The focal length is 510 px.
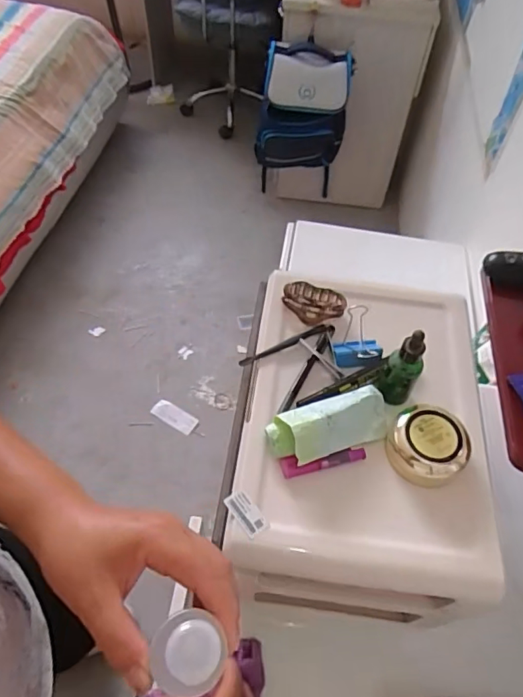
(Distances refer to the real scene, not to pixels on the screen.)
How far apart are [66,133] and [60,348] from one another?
0.772 metres

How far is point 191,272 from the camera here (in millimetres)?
1895

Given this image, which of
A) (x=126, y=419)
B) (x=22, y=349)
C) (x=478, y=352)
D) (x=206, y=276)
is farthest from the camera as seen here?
(x=206, y=276)

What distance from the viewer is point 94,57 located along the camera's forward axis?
6.446ft

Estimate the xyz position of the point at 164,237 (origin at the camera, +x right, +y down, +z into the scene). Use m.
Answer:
(-0.386, -0.447, 2.031)

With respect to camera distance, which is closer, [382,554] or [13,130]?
[382,554]

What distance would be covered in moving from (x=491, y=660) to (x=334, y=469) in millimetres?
274

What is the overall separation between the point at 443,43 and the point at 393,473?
1.598 m

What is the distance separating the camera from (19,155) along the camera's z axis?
1604 mm

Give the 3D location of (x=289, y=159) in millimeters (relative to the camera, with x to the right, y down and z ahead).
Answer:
(108, -702, 1849)

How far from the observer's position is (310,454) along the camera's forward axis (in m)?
0.440

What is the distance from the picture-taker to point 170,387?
1.598 m

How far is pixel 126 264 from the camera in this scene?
1.895 m

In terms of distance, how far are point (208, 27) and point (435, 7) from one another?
1042 millimetres

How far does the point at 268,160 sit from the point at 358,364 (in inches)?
60.56

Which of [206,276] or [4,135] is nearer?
[4,135]

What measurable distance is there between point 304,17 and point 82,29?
0.918 meters

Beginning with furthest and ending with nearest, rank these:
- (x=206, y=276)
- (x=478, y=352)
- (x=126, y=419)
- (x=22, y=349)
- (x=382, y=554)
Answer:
(x=206, y=276), (x=22, y=349), (x=126, y=419), (x=478, y=352), (x=382, y=554)

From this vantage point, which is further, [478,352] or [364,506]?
[478,352]

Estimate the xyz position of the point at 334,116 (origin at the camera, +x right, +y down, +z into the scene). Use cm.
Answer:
(23.9, -75.6, 162.1)

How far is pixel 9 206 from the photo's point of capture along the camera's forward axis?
1.487m

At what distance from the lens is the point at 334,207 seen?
7.228ft

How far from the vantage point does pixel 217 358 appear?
5.423 feet
